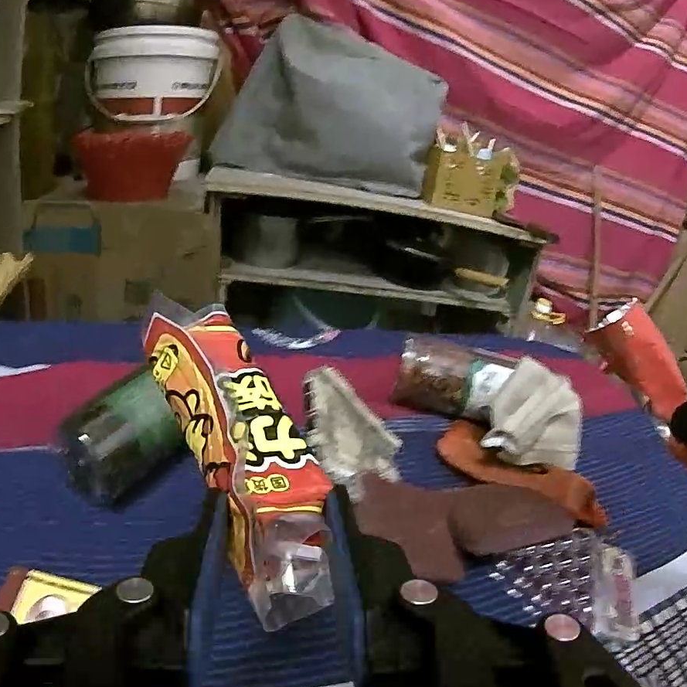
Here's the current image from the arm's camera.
| the orange snack packet located at column 251, row 453 est. width | 31 millimeters |
| sensor-to-orange snack packet located at column 251, row 453 distance | 135 millimeters |
